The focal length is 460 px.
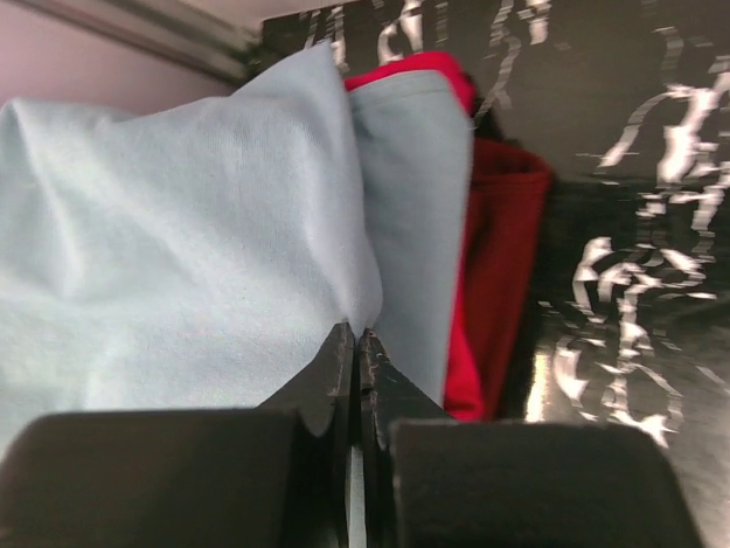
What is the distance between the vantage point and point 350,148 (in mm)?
160

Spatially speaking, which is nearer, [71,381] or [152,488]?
[152,488]

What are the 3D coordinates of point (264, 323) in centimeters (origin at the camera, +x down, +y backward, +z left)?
(1.8, -16.5, 3.6)

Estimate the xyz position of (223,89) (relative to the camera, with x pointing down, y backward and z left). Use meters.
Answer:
(-0.138, -0.339, 0.105)

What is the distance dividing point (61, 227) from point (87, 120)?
0.049 m

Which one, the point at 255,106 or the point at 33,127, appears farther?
the point at 33,127

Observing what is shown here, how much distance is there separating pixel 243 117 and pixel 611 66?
0.532 feet

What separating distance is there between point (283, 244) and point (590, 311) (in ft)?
0.483

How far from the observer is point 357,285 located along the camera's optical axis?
149 mm

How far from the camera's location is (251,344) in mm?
168

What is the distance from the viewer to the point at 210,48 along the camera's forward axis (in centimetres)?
30.9

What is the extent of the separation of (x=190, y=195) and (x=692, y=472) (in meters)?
0.239

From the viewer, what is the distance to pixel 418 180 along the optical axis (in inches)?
6.81

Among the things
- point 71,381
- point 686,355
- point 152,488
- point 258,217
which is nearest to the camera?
point 152,488

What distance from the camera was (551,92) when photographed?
0.215m

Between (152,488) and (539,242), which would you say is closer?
(152,488)

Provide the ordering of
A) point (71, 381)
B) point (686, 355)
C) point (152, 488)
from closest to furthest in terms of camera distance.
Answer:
1. point (152, 488)
2. point (686, 355)
3. point (71, 381)

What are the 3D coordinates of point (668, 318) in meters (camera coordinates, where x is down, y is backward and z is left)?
(0.019, -0.197, -0.132)

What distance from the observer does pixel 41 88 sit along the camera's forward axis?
24.8cm

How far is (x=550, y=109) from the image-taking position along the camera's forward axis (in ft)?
0.709

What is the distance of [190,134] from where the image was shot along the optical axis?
17.1cm

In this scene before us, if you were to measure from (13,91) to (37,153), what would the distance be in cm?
6.9

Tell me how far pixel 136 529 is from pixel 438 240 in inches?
5.99
